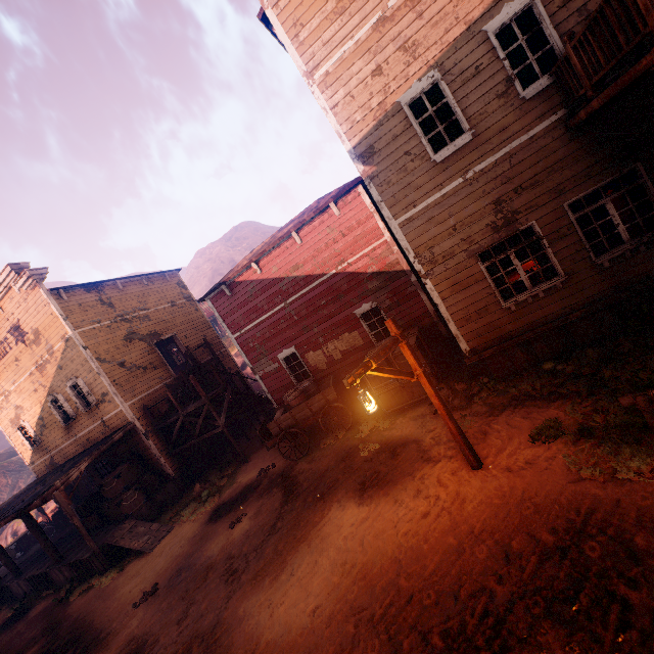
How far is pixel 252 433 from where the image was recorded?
18406 mm

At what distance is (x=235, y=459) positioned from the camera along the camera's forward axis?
1554cm

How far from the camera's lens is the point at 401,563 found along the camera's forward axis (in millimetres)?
5383

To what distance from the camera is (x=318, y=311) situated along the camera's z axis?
1284 centimetres

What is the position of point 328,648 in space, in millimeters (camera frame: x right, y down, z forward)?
(22, 4688, 4770)

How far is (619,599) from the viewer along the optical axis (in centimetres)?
348

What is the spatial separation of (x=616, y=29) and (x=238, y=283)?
1212 centimetres

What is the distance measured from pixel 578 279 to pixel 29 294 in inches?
814

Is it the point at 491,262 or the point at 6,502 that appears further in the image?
the point at 6,502

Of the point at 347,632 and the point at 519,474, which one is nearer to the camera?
the point at 347,632

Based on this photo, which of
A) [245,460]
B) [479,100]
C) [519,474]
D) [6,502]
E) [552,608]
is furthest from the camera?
[6,502]

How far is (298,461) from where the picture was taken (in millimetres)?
11438

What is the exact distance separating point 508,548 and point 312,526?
4.45 metres

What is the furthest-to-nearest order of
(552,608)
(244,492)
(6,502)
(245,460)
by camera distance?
(6,502), (245,460), (244,492), (552,608)

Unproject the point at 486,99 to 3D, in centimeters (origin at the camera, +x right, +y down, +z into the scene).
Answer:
(345, -491, 706)

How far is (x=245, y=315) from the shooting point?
13.9 metres

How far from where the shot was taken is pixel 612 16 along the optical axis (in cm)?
447

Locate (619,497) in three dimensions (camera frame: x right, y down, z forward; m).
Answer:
(3.93, 2.29, 4.39)

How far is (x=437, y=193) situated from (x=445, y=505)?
265 inches

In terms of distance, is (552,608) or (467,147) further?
(467,147)

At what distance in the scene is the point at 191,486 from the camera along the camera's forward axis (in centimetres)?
1577

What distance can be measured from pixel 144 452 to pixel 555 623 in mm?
16452

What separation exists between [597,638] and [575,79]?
8.28 meters
